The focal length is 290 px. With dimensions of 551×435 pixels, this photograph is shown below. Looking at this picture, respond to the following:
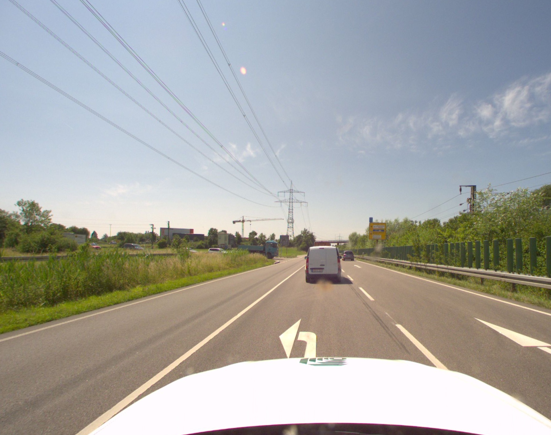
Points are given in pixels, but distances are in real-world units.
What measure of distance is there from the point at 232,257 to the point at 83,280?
794 inches

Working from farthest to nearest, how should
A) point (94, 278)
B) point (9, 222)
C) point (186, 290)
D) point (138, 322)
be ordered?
1. point (9, 222)
2. point (186, 290)
3. point (94, 278)
4. point (138, 322)

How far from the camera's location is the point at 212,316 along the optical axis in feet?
23.2

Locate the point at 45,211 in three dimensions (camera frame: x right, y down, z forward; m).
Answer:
(-50.27, -0.84, 73.59)

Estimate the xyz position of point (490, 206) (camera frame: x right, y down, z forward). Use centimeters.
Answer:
(1263, -70, 1529)

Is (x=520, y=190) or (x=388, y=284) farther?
(x=520, y=190)

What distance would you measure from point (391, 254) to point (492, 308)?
2134 cm

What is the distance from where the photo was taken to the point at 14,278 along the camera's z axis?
30.5ft

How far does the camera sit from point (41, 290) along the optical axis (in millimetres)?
9919

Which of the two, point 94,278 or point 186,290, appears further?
point 186,290

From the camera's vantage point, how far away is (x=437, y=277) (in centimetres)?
1395

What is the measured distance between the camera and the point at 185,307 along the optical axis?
8.36m

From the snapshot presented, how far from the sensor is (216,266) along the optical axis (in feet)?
75.8

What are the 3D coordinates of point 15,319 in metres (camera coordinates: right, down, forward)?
(-5.75, 2.31, 7.25)

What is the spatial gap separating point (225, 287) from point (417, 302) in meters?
8.27

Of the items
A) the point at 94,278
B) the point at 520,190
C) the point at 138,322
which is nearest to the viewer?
the point at 138,322

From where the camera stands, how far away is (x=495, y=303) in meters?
7.07

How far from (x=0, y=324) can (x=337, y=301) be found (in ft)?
25.3

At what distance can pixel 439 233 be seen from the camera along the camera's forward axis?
21.5 metres

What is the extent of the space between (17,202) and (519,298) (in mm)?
90129

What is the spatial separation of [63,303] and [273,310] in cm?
660

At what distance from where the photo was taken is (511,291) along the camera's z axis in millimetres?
8692
